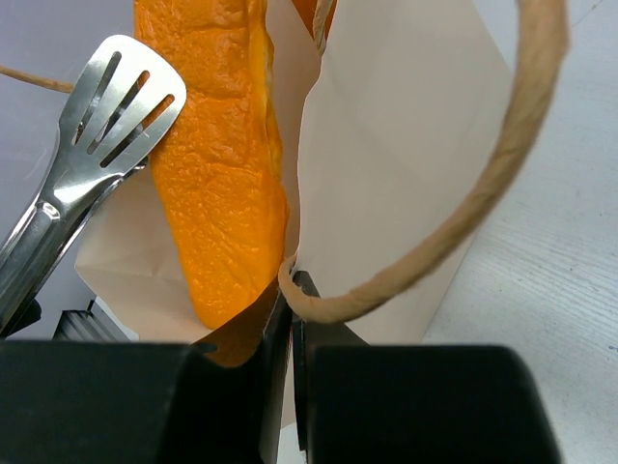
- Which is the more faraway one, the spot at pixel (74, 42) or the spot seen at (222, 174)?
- the spot at pixel (74, 42)
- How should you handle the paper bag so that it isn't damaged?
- Grip it gently and avoid tearing it.
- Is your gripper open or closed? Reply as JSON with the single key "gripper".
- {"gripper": "closed"}
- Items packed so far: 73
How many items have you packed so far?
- I have packed 73 items so far.
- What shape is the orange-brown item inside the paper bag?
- It is a long, roughly rectangular block with rounded edges.
